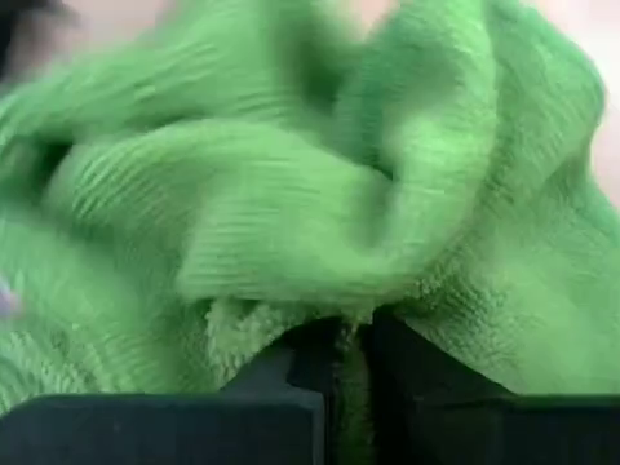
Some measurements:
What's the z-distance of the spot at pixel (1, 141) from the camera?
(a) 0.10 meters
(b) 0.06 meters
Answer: (a)
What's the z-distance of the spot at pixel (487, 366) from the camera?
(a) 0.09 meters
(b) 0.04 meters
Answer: (a)
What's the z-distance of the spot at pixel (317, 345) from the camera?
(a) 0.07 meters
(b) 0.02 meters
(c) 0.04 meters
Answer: (a)
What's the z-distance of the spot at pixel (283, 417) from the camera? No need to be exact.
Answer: 0.03 meters
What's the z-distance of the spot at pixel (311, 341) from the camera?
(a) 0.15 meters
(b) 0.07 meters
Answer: (b)
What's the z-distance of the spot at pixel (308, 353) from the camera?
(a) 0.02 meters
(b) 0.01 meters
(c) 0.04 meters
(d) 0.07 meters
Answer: (d)
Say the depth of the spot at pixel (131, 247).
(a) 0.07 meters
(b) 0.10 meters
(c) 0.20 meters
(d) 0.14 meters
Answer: (b)
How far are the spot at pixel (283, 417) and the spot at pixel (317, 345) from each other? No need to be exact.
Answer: 0.04 meters
